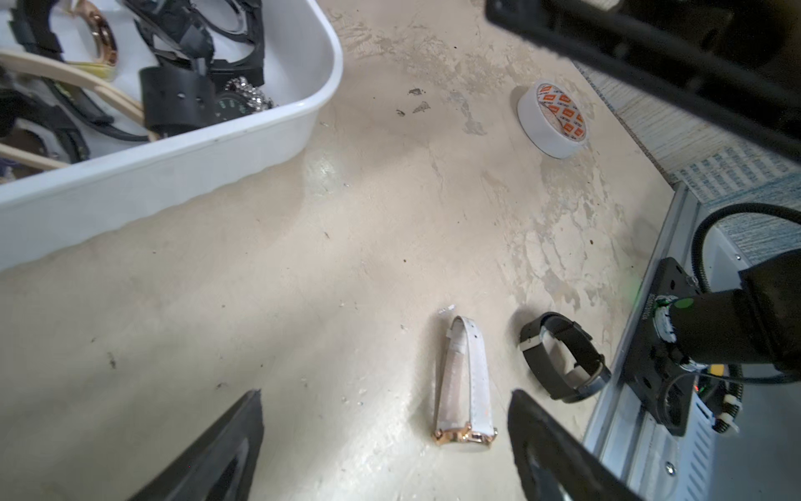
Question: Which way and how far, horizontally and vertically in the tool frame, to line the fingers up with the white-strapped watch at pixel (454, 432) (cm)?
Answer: 3.8 cm to the right and 7.2 cm down

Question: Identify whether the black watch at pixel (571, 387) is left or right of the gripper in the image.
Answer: Right

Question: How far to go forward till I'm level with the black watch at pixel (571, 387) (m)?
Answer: 0.066 m

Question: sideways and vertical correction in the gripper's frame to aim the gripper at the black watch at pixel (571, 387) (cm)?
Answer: 12.6 cm to the right and 8.0 cm down

